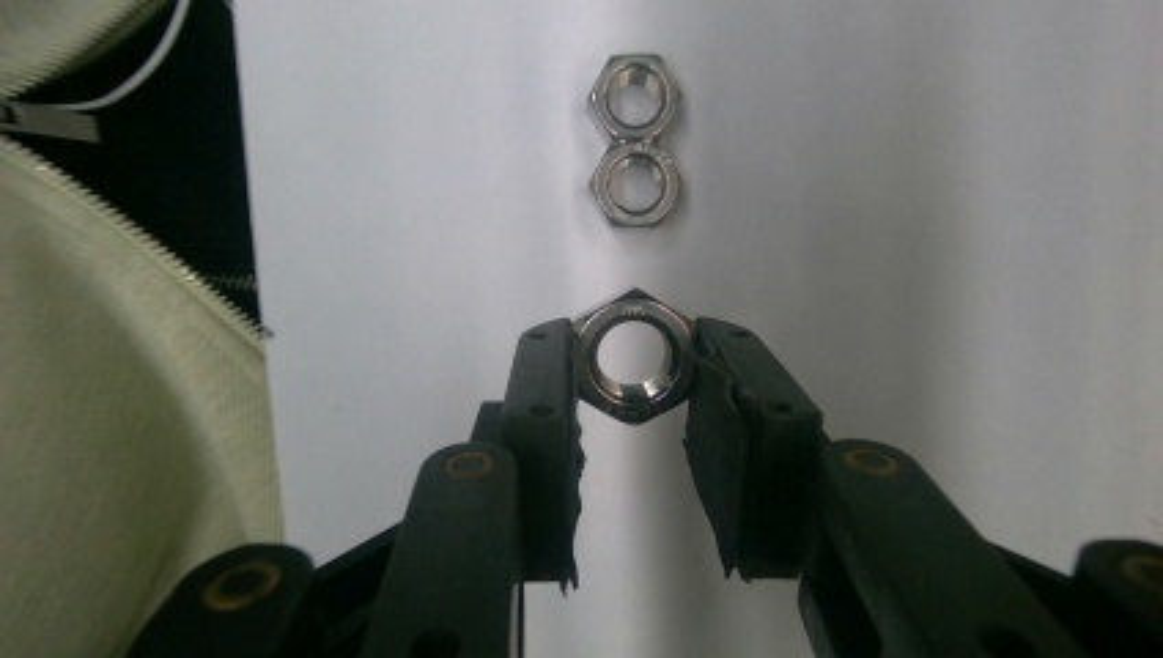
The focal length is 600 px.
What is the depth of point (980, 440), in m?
0.162
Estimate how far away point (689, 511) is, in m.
0.166
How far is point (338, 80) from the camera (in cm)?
15.6
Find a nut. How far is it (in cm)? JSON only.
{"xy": [640, 401], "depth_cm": 11.0}
